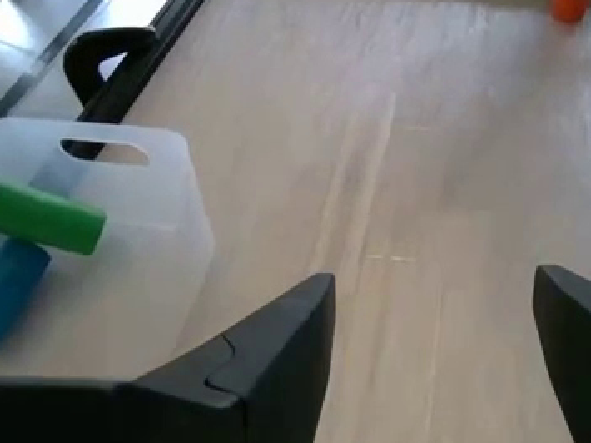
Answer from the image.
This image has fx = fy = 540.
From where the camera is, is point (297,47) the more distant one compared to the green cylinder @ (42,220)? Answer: Yes
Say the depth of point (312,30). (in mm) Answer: Approx. 481 mm
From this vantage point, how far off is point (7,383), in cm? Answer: Approx. 3.8 cm
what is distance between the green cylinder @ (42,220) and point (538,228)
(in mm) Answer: Approx. 297 mm
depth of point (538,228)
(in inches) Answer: Approx. 12.5 in
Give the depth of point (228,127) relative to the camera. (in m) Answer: Approx. 0.422 m
